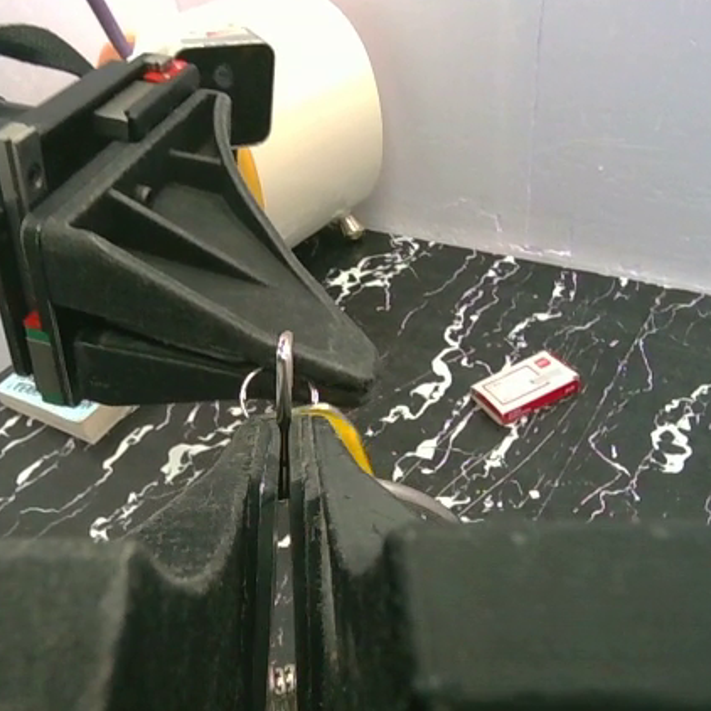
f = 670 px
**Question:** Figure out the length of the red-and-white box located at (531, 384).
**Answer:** about 2.8 in

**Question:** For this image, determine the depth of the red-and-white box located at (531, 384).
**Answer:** about 19.1 in

